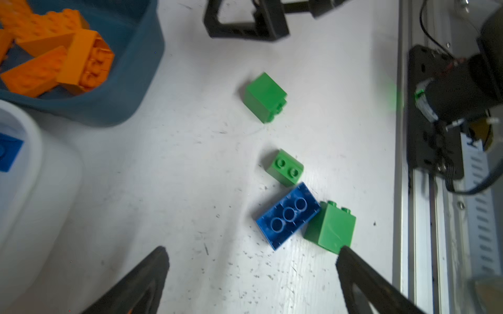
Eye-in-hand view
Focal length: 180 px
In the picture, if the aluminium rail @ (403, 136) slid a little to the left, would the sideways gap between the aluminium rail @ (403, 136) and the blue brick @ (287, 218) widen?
no

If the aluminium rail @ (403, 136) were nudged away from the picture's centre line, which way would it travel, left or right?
right

